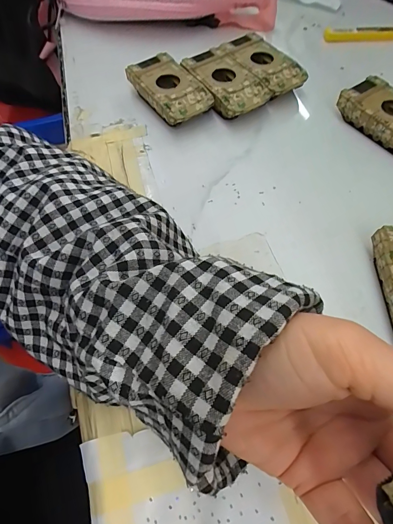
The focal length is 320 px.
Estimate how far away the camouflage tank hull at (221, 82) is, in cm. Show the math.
Edge pixels: (206, 51), (250, 110)
True size ≈ 7.7 cm
Apparent size = sqrt((250 - 206)^2 + (110 - 51)^2) = 74 px
Distance from the camera = focal length * true size / apparent size = 320 * 7.7 / 74 = 33.3 cm
